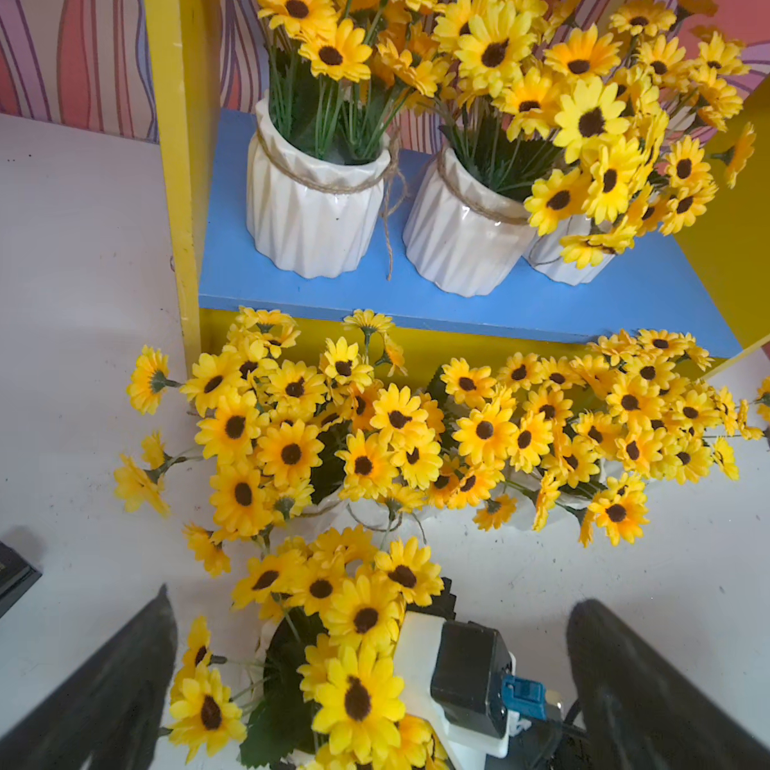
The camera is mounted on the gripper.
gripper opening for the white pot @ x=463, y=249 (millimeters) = 86
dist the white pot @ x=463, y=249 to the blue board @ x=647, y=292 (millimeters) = 228
